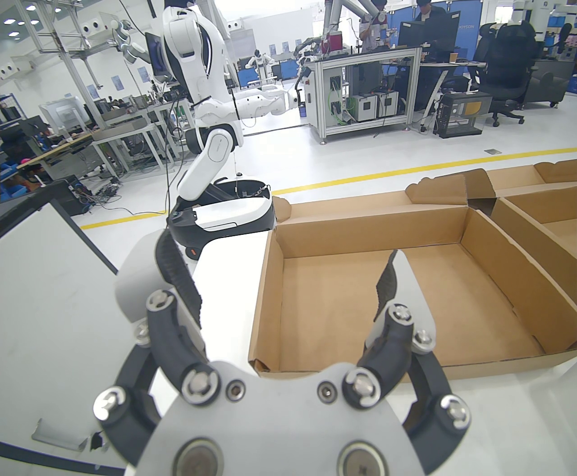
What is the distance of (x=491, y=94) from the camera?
2333 millimetres

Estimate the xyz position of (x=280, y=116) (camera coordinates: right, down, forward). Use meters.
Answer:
(-0.013, -2.465, 4.231)

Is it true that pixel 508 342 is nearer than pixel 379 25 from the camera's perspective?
Yes

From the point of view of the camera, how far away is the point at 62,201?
98.68 inches

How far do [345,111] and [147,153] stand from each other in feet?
10.78

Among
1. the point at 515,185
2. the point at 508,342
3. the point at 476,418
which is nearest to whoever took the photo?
the point at 476,418

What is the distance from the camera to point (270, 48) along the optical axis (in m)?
4.17

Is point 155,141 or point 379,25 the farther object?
point 155,141

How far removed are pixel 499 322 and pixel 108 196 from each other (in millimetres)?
3824

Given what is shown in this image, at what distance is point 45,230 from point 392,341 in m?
0.56

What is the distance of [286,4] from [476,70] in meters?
3.64

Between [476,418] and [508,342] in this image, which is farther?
[508,342]

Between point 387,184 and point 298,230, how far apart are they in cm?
184.3

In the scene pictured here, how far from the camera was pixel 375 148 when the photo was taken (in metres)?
2.49

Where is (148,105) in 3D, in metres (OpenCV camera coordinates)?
(-2.032, -2.074, 3.174)

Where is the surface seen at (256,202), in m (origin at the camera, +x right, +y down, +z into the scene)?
(-0.161, -0.251, 1.400)

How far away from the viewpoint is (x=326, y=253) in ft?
1.25

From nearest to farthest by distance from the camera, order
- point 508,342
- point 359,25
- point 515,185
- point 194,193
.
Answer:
point 508,342 < point 515,185 < point 194,193 < point 359,25

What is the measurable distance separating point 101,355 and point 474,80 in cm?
420.4

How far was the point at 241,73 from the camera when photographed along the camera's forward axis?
453.8cm

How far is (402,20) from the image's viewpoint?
2571 millimetres

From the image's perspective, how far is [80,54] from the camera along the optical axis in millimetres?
2831

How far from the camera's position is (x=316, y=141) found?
2977mm
